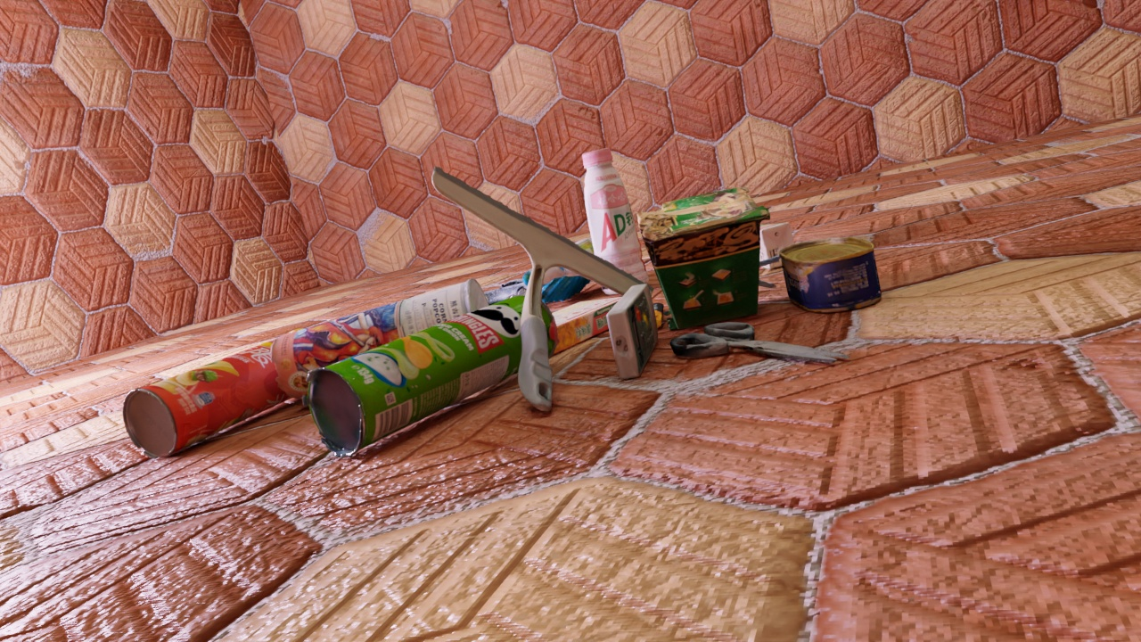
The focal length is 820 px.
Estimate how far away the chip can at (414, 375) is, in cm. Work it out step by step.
Edges: (313, 419), (521, 341)
Physical size parallel to the image plane ≈ 18.7 cm
Size in the image = √((521 - 313)² + (419 - 341)²) = 222 px
Depth = focal length · physical size / size in the image = 820 · 18.7 / 222 = 69.1 cm
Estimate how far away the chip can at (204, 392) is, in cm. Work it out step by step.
Edges: (126, 431), (277, 375)
Physical size parallel to the image plane ≈ 16.5 cm
Size in the image = √((277 - 126)² + (431 - 375)²) = 161 px
Depth = focal length · physical size / size in the image = 820 · 16.5 / 161 = 84.0 cm
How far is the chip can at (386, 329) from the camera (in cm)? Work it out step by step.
Edges: (276, 379), (477, 281)
Physical size parallel to the image plane ≈ 22.6 cm
Size in the image = √((477 - 276)² + (379 - 281)²) = 224 px
Depth = focal length · physical size / size in the image = 820 · 22.6 / 224 = 82.7 cm
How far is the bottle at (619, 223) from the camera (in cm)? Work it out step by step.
Edges: (602, 148), (628, 273)
Physical size parallel to the image plane ≈ 17.7 cm
Size in the image = √((628 - 602)² + (273 - 148)²) = 128 px
Depth = focal length · physical size / size in the image = 820 · 17.7 / 128 = 113.4 cm
